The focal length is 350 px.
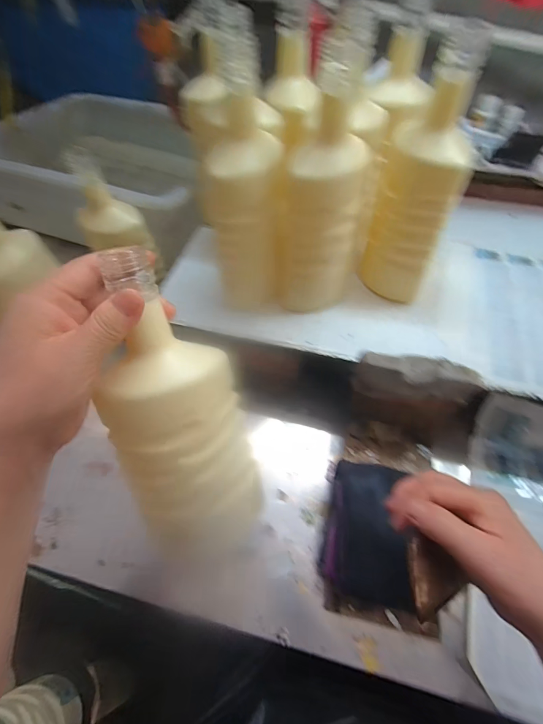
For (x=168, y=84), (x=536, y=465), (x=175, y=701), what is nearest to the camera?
(x=536, y=465)

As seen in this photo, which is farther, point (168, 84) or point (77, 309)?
point (168, 84)

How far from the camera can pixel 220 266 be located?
1.344 ft

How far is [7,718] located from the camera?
408mm

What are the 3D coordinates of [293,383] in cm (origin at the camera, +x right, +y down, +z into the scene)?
(3.3, 3.3, 52.5)

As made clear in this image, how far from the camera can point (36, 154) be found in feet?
2.430

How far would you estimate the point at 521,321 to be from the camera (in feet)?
1.396

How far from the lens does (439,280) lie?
0.459 m

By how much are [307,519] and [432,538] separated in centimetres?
20.2

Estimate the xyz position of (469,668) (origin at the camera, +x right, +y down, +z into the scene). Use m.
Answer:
(0.196, 0.305, 0.343)

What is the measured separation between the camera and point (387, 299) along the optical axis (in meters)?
0.446

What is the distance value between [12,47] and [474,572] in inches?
37.16

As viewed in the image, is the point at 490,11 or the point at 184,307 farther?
the point at 490,11

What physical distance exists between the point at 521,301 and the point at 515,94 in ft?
1.759

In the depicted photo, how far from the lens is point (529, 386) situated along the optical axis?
0.374 m

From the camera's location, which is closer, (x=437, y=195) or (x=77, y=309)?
(x=77, y=309)

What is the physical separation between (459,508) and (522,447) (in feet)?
0.888

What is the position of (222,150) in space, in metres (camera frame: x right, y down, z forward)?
(-0.046, -0.197, 0.322)

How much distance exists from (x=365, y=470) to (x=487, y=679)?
22.2 centimetres

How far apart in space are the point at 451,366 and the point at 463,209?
371 mm

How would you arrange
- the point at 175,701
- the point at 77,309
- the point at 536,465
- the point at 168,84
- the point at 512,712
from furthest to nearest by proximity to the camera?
the point at 175,701 → the point at 168,84 → the point at 536,465 → the point at 512,712 → the point at 77,309

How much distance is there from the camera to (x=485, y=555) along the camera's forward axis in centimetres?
22.8

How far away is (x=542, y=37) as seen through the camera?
59.1 centimetres
